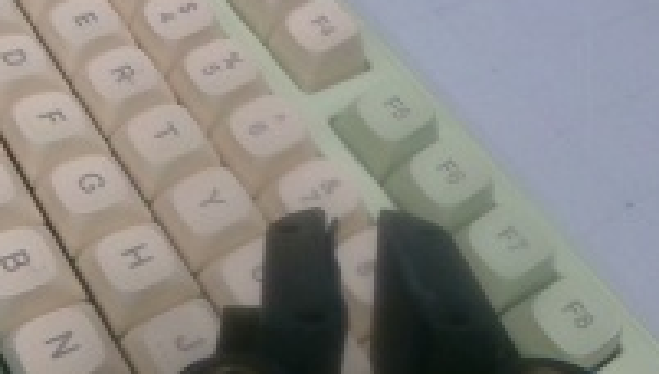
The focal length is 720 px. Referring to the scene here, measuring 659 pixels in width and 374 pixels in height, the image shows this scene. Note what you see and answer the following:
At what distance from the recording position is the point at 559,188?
21.0 cm

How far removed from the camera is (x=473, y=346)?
2.94 inches

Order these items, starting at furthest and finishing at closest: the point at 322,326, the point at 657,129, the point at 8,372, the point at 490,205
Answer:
the point at 657,129 → the point at 490,205 → the point at 8,372 → the point at 322,326

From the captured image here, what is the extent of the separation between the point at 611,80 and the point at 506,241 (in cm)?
12.9

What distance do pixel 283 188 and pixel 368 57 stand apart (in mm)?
47

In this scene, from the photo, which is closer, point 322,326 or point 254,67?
point 322,326

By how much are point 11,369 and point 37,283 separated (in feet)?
0.050

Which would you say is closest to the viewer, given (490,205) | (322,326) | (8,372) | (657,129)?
(322,326)

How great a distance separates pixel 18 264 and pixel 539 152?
152mm

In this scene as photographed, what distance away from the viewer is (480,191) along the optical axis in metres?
0.147

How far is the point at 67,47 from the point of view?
15.7 cm

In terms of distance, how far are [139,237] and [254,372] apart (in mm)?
67

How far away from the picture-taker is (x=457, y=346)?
0.244 feet

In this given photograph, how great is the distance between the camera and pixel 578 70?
246 mm

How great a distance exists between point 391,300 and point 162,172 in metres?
0.069

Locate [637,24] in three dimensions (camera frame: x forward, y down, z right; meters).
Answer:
(0.271, -0.058, 0.112)

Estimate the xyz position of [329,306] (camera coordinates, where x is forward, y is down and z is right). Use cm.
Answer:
(8.1, 1.4, 0.0)

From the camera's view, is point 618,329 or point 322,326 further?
point 618,329

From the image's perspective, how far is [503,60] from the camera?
24.0 centimetres

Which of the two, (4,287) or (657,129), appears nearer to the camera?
(4,287)

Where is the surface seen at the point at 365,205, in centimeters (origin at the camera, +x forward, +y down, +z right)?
(14.6, 0.4, 0.7)

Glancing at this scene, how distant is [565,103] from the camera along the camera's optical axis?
234mm

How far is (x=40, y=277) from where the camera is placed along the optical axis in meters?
0.123
